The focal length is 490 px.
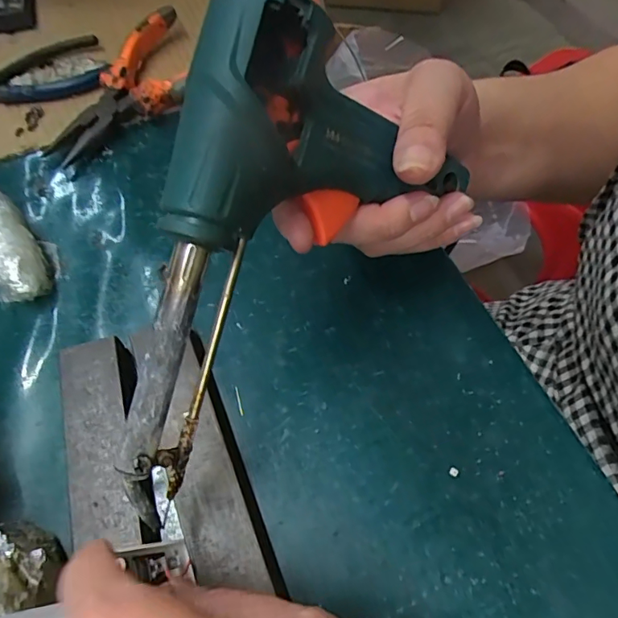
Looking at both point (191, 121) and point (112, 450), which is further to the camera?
point (112, 450)

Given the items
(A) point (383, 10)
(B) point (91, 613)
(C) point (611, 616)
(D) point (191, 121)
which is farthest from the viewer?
(A) point (383, 10)

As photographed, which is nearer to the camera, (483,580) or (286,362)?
(483,580)

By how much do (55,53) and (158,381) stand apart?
1.055 feet

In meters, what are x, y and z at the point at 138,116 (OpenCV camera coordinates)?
(-0.118, -0.134, 0.347)

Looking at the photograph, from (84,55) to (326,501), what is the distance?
356mm

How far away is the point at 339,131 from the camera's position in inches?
7.47

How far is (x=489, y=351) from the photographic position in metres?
0.26

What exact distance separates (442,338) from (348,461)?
8.7 cm

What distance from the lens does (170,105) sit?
351mm

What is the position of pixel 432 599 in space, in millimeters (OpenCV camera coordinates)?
(54, 128, 207)

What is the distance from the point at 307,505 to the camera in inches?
9.01

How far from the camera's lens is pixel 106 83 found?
34.2cm

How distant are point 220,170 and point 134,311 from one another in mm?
147

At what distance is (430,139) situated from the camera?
0.649 ft

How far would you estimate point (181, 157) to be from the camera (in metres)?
0.17

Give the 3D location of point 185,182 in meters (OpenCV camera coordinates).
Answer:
(-0.040, -0.041, 0.162)

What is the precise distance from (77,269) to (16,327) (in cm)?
4.7

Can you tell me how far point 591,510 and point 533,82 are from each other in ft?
0.82

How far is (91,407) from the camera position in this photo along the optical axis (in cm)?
23.7

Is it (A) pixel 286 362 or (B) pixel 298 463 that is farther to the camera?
(A) pixel 286 362

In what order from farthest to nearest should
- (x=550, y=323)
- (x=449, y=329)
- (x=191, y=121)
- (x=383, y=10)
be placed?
1. (x=383, y=10)
2. (x=550, y=323)
3. (x=449, y=329)
4. (x=191, y=121)

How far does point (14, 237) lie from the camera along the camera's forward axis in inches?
11.01
